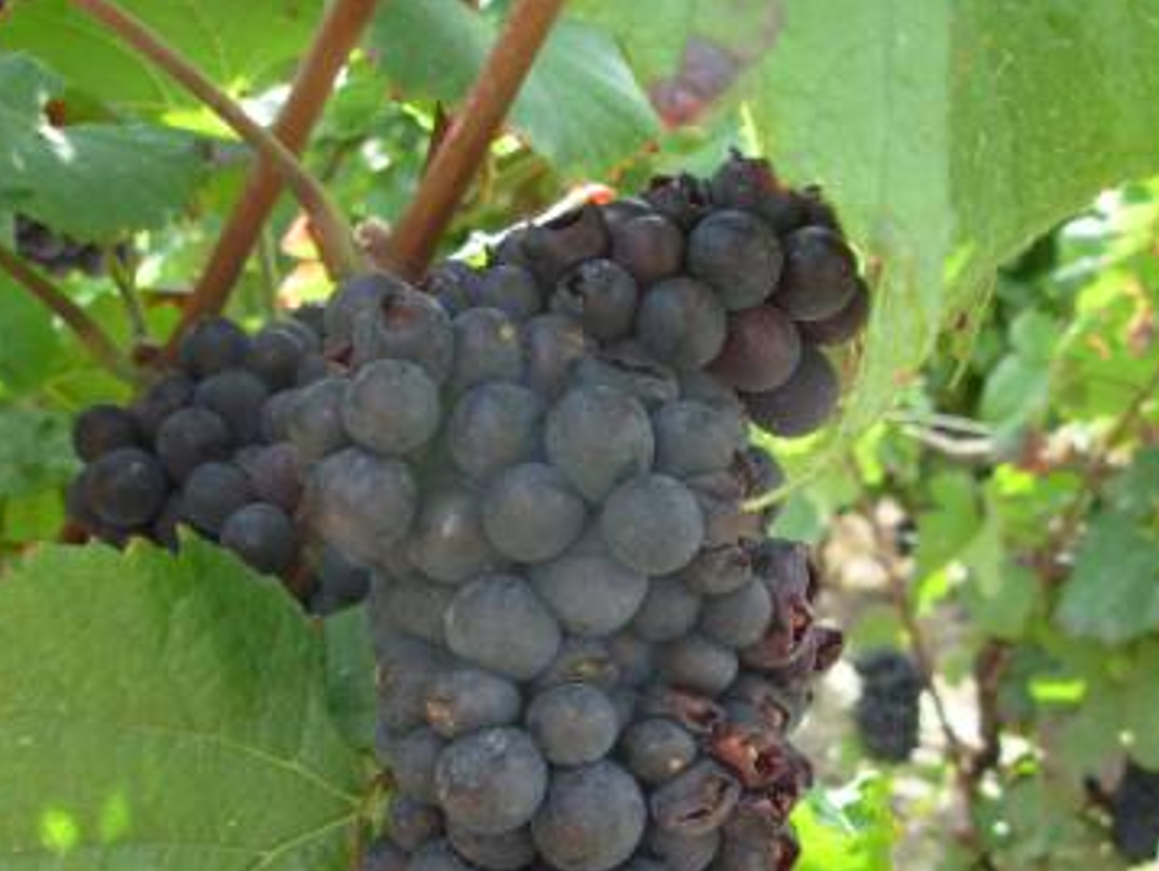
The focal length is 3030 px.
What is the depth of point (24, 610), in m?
0.456
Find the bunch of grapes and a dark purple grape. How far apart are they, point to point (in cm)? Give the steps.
Bunch of grapes: at (587, 675), depth ≈ 42.0 cm
Dark purple grape: at (597, 438), depth ≈ 41.5 cm
Offset across the image ≈ 3.3 cm
Depth offset = 42.0 − 41.5 = 0.5 cm
Total distance = √(offset across the image² + depth offset²) = √(3.3² + 0.5²) = 3.3 cm
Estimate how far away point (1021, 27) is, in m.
0.401
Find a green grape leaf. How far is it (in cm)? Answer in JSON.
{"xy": [189, 11], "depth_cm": 61.0}
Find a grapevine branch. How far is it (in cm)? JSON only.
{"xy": [331, 56], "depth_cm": 53.2}
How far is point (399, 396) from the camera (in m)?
0.412
